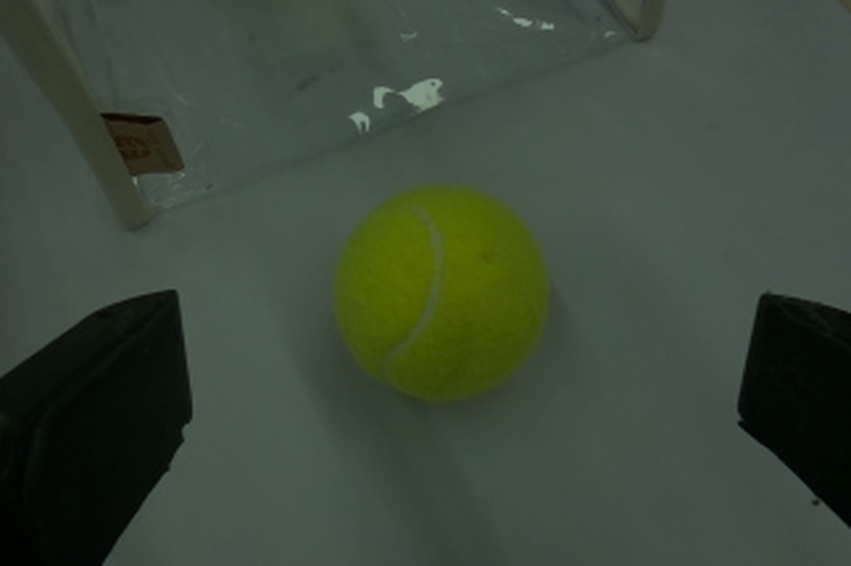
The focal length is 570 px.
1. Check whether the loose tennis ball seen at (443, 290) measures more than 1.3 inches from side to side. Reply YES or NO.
YES
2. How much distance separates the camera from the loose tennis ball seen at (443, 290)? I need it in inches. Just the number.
5.8
